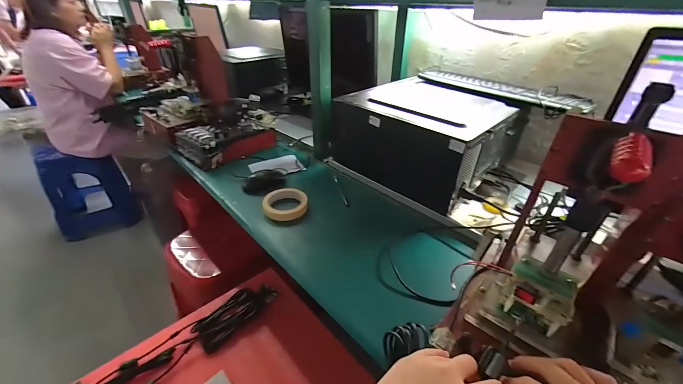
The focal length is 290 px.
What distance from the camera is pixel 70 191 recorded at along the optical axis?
1.49 m

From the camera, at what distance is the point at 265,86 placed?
4.054 ft

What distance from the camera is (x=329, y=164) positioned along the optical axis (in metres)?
0.84

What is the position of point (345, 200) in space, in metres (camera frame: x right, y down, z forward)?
(0.011, 0.020, 0.707)

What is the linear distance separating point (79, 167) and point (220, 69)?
1036 mm

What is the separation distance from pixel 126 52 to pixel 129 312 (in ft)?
4.01

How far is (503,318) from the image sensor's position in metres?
0.35

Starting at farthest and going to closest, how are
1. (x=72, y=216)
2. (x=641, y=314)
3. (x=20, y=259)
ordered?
(x=72, y=216)
(x=20, y=259)
(x=641, y=314)

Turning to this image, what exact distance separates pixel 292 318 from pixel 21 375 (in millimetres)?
1089

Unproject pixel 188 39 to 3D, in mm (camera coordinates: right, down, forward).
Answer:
(-462, -458, 868)

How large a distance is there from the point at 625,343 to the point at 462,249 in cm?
27.8

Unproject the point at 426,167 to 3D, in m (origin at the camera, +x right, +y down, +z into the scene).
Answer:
(0.218, -0.063, 0.736)

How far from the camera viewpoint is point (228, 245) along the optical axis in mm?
927

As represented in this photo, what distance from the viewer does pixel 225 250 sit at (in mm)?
919

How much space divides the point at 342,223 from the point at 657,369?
0.49 metres

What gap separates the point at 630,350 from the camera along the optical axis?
0.978 ft

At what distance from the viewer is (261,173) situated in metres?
0.77

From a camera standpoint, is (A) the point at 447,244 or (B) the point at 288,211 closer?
(A) the point at 447,244

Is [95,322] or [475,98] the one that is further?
[95,322]

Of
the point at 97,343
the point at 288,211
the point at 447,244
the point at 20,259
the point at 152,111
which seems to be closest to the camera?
the point at 447,244

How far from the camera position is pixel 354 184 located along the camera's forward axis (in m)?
0.75

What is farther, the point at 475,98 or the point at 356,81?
the point at 356,81

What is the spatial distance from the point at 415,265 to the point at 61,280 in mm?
1612
